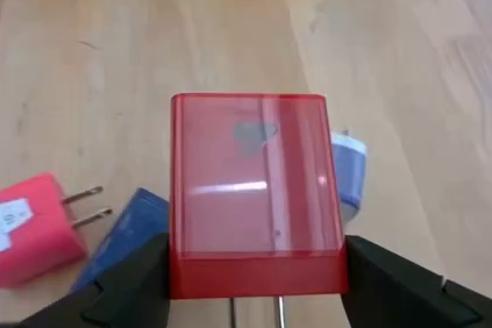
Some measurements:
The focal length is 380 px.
### How far is the red plug at (256, 187) from me, looking through this camera, in cm? Digits only.
9.7

### Along the gripper frame's vertical axis, how far is the red plug at (256, 187) from where the gripper points, in cm? Digits only. Positive means down.
-2.1

